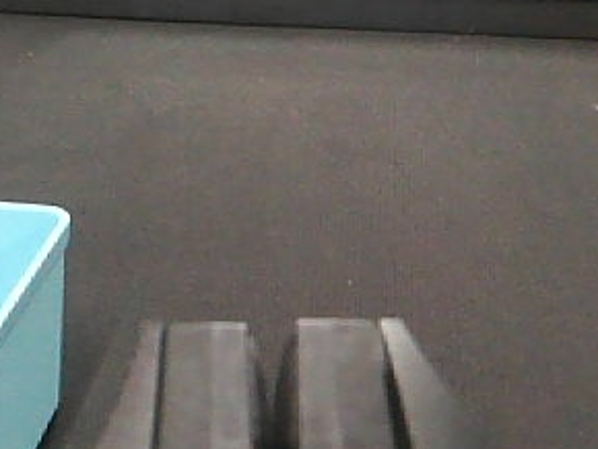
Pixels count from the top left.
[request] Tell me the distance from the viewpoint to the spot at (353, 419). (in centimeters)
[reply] roughly 10 centimeters
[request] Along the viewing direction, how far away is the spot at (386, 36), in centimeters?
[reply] roughly 96 centimeters
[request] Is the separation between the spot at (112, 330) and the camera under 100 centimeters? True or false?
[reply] true
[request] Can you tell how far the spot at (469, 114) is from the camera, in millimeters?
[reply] roughly 802 millimeters
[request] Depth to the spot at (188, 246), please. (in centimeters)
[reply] roughly 62 centimeters
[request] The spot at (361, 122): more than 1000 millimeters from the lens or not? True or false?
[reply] false
